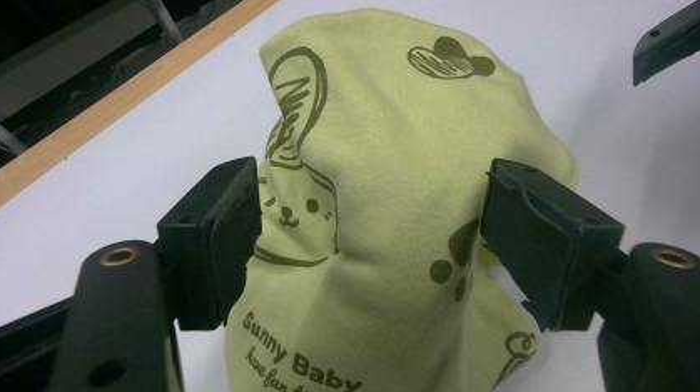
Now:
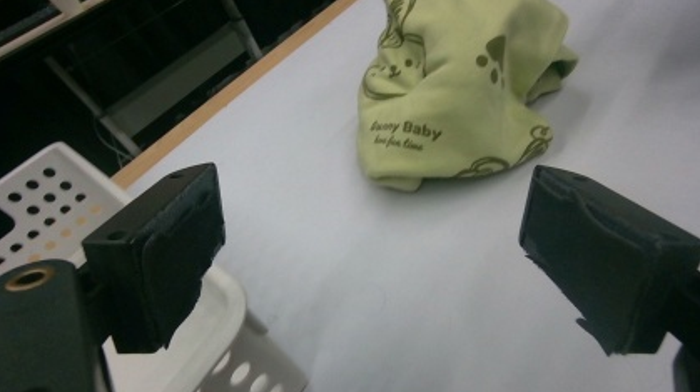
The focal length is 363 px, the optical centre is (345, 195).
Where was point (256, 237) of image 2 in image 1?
out of view
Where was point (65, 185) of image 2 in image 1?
out of view
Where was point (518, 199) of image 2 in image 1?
out of view
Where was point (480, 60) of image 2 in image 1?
[438, 271]
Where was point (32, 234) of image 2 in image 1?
out of view
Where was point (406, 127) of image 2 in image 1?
[298, 365]
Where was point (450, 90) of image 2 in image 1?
[378, 322]
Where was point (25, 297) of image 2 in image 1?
on the gripper
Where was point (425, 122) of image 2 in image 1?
[331, 366]
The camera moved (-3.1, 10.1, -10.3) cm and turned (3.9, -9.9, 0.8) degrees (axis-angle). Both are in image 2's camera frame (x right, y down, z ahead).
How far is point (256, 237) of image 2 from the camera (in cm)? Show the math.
In image 1: out of view, so can't triangulate
Estimated depth ≈ 26.2 cm
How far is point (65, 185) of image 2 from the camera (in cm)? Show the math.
In image 1: out of view, so can't triangulate
Estimated depth ≈ 30.8 cm
